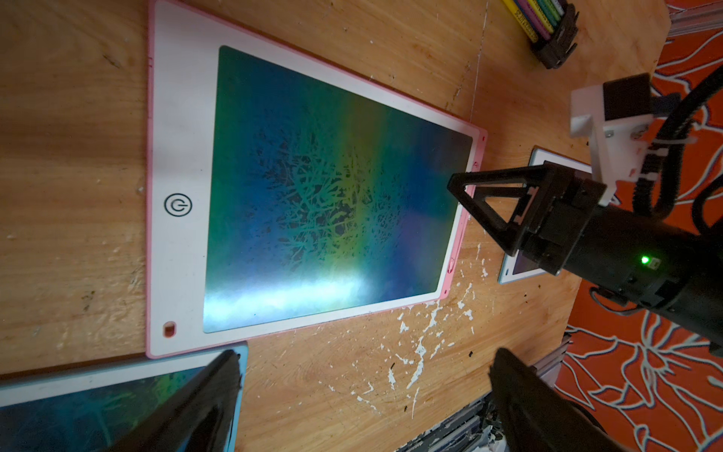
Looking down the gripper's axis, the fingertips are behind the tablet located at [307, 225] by 0.107 m.
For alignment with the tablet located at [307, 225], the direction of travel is left.
